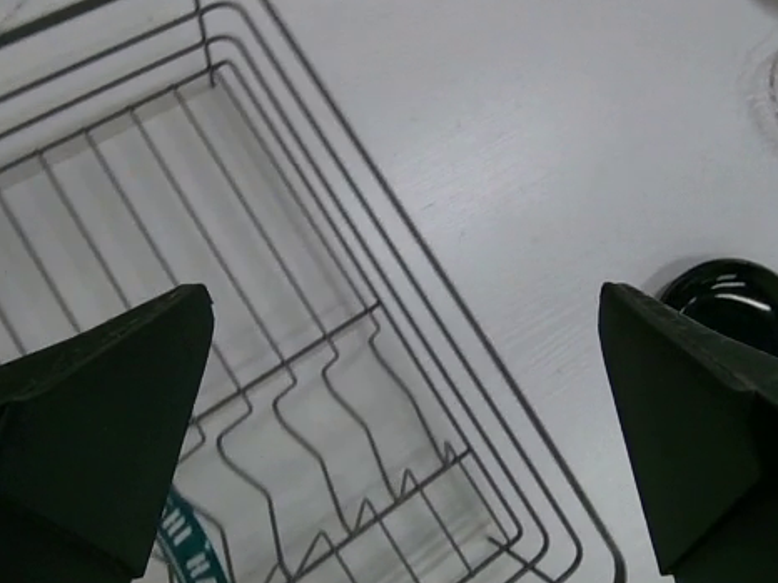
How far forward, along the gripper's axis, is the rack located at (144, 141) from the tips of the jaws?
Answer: 9.2 in forward.
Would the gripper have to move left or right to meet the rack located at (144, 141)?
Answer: That's left.
